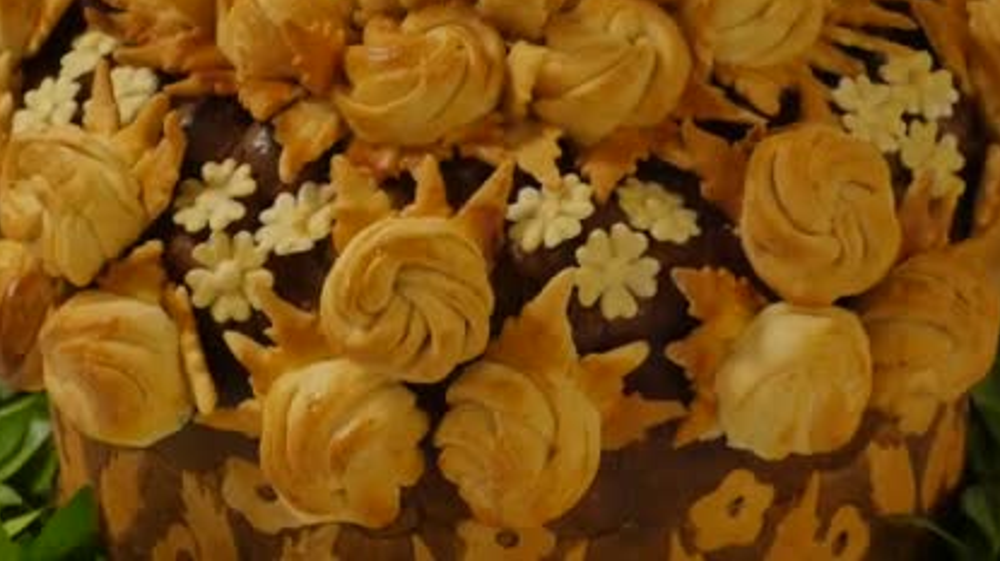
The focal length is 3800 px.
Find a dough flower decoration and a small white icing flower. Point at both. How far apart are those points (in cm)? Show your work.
Dough flower decoration: at (538, 417), depth: about 96.1 cm
Small white icing flower: at (615, 270), depth: about 97.7 cm
Gap across the image: about 4.2 cm
Depth gap = 97.7 - 96.1 = 1.6 cm
Straight-line distance = sqrt(gap across the image^2 + depth gap^2) = sqrt(4.2^2 + 1.6^2) = 4.5 cm
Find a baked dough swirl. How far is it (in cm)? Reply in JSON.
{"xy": [931, 333], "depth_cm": 100.1}
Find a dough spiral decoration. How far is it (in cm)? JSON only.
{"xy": [820, 215], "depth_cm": 97.8}
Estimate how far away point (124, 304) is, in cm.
99.2
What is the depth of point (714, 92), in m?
1.002
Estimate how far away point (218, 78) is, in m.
1.017
